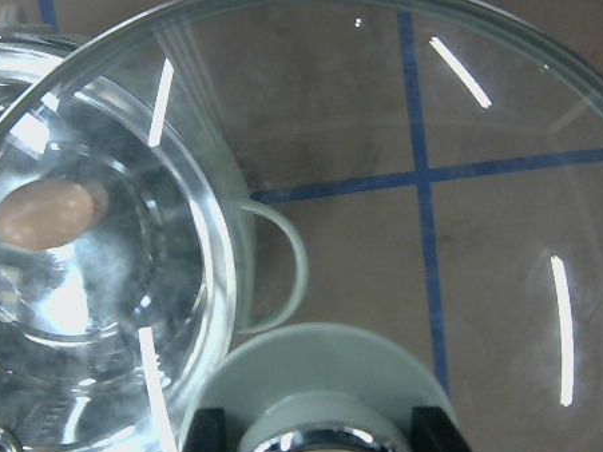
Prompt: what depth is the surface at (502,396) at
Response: 47.7 cm or so.

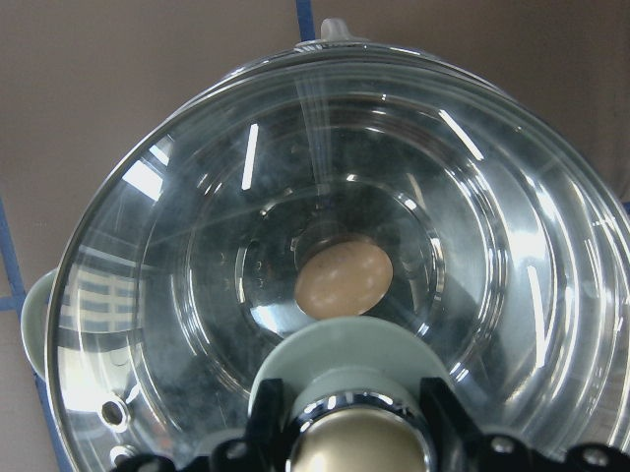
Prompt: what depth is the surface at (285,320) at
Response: 28.8 cm or so.

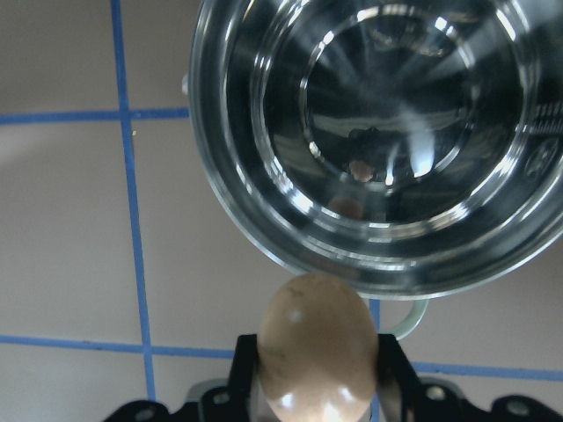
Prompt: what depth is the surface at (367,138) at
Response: 32.4 cm or so.

